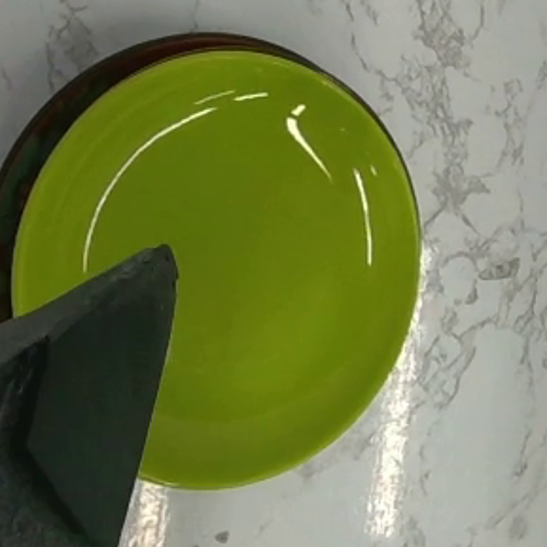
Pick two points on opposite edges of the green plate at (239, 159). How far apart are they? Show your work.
True size ≈ 15.1 cm
Opposite edges: (104, 97), (355, 420)
Size in the image = √((355 − 104)² + (420 − 97)²) = 409 px
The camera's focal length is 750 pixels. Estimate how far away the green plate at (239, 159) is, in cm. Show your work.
Depth = focal length × true size / size in the image = 750 × 15.1 / 409 = 27.7 cm
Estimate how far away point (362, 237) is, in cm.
30.2
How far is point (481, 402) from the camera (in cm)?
36.2
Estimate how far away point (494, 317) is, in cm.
36.5
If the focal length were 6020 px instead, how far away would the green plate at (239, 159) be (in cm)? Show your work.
Depth = focal length × true size / size in the image = 6020 × 15.1 / 409 = 222.3 cm
